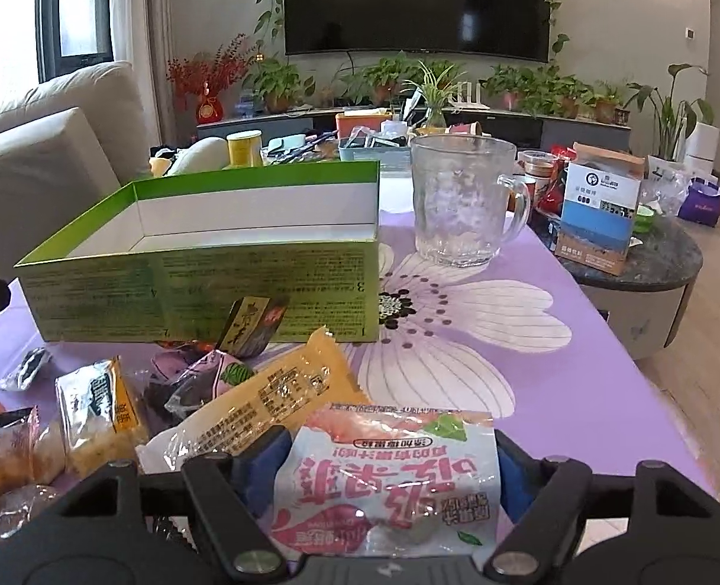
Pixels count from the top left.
Give me the depth of the long yellow wrapped bar at [264, 404]. Answer in cm. Just the number.
18.4

how much farther is the point at [459, 108] compared to the point at [430, 517]
Answer in cm. Just the number.
224.5

If I'm looking through this camera, how far away is the point at [162, 15]? Answer in cm. Just the number.
197.0

Is the point at [203, 195] further away from the camera than the point at [694, 138]?
no

What depth would a depth sensor at the camera report for the point at [38, 355]? Answer in cm. Just the number.
25.0

What's the camera depth reading for the point at [32, 400]? Answer in cm. Just the number.
23.1

What's the length of the vector from the long yellow wrapped bar at [264, 404] to the point at [38, 355]? Answer in cm. Just the number.
20.1

Work out how far the point at [32, 400] is from the point at [162, 15]. Answer in cm. Just the number.
258.6

